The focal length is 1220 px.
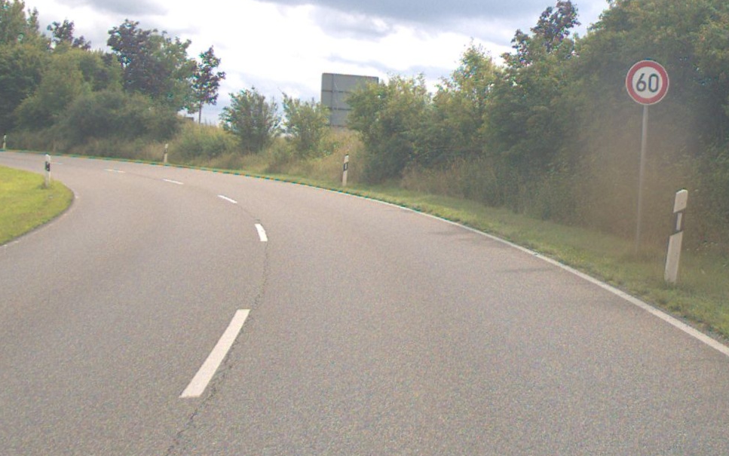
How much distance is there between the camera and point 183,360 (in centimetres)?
902

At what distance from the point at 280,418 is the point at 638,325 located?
4.22m

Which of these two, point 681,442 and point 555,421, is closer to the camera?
point 681,442

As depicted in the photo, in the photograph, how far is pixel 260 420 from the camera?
7009 millimetres

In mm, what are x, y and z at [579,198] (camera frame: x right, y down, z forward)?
(4511, -571, 25344)

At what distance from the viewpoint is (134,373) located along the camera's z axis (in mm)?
8495

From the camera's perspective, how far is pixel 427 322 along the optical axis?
34.5ft

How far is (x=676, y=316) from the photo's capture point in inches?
422

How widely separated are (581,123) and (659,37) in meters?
6.23

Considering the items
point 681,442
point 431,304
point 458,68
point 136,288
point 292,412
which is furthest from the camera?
point 458,68

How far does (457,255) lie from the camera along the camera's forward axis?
16643mm

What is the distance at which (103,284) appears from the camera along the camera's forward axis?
13.8 m

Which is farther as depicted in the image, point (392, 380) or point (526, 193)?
point (526, 193)

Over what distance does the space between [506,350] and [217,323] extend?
283 centimetres

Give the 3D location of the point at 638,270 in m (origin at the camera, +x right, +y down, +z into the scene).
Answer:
(3.08, 0.48, 13.54)

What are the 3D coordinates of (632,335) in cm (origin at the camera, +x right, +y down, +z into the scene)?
(216, 83, 972)

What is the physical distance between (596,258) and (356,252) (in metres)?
3.44

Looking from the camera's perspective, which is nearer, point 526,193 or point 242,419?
point 242,419

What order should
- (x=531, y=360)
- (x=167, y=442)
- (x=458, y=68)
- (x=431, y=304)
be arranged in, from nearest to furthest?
1. (x=167, y=442)
2. (x=531, y=360)
3. (x=431, y=304)
4. (x=458, y=68)

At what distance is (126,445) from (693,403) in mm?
3198

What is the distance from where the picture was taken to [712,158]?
63.5 feet

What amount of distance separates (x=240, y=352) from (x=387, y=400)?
2.09m

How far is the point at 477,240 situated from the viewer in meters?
19.3
